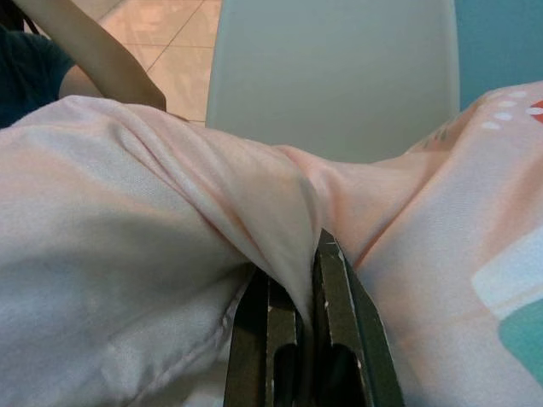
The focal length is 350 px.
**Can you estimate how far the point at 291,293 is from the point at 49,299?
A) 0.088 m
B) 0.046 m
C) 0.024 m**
B

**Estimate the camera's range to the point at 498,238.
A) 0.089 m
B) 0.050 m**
A

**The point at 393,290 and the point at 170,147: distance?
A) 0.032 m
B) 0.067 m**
B

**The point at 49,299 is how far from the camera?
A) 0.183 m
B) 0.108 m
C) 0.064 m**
C

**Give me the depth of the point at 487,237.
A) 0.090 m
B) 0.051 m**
A

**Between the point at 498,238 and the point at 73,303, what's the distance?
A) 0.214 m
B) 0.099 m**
B

